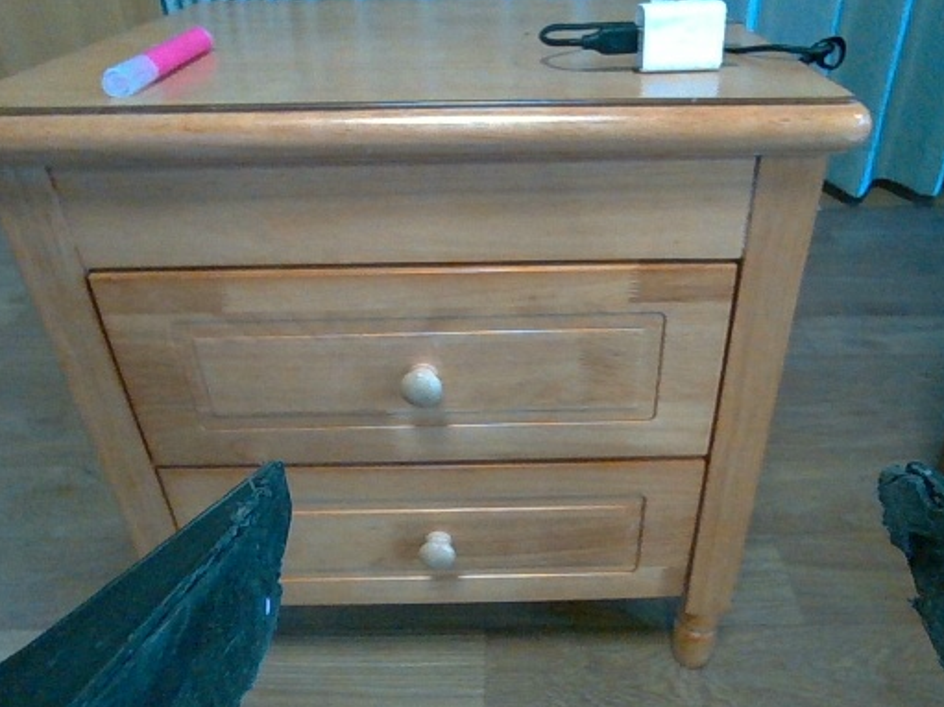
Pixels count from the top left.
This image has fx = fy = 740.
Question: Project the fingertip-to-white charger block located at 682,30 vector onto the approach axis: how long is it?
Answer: Only counting the approach direction, the white charger block located at 682,30 is forward of the fingertip plane by 14.1 inches.

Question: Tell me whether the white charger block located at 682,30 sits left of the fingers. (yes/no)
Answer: no

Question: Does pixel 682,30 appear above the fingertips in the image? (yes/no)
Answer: Yes.

